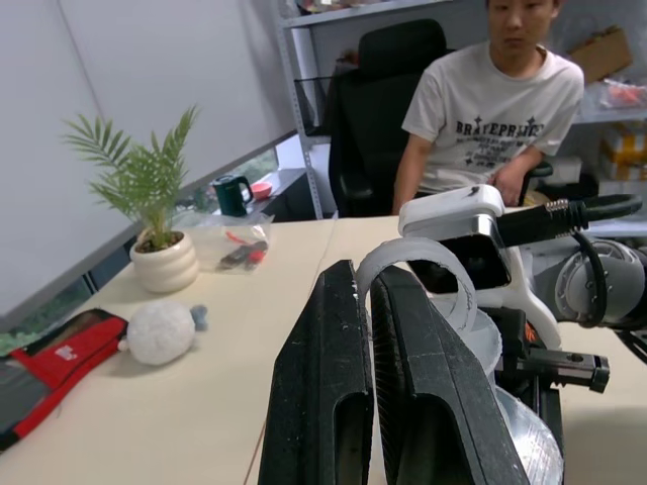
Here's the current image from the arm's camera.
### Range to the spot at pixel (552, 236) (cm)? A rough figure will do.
approx. 17 cm

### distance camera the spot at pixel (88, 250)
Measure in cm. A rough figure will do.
approx. 84 cm

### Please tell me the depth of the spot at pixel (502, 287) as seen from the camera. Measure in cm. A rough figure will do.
approx. 19 cm

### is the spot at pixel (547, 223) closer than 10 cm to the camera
no

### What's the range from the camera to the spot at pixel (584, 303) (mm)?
approx. 248 mm

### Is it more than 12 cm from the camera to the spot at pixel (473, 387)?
no

